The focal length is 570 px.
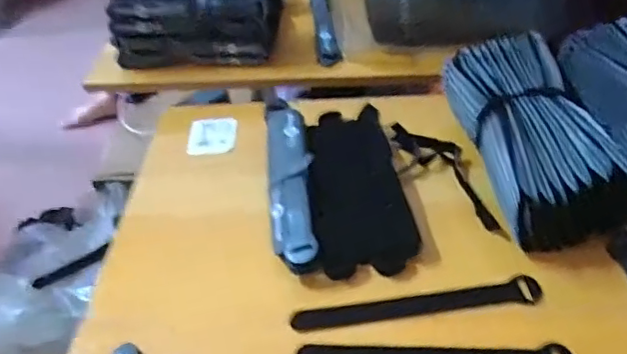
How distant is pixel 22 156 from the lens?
202.4cm

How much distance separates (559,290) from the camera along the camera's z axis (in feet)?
1.481

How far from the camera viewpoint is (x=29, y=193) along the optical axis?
2004 mm

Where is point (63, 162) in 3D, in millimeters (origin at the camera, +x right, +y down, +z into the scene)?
(-908, -53, 2060)

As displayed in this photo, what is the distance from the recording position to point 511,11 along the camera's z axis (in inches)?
26.16

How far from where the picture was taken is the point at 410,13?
69.4 cm

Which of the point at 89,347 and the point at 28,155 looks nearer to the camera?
the point at 89,347

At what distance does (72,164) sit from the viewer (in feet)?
6.798

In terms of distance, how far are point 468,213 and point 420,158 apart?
0.249 ft

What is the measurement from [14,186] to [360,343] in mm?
1911

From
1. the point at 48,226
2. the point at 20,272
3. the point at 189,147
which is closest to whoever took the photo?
the point at 189,147

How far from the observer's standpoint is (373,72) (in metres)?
0.719

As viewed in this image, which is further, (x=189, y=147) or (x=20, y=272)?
(x=20, y=272)

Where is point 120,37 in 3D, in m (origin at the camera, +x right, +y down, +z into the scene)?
(-0.240, -0.173, 0.706)

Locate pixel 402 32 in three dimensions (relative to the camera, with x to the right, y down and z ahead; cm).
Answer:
(11.1, -17.9, 70.3)

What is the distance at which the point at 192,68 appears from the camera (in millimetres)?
749

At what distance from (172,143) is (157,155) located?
0.93 inches

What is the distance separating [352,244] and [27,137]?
1888mm

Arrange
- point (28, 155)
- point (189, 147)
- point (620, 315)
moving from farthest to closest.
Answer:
1. point (28, 155)
2. point (189, 147)
3. point (620, 315)

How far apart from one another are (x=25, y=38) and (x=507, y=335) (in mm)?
1984

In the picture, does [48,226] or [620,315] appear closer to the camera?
[620,315]

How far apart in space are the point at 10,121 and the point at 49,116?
12.7 cm

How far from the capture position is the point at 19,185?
79.04 inches
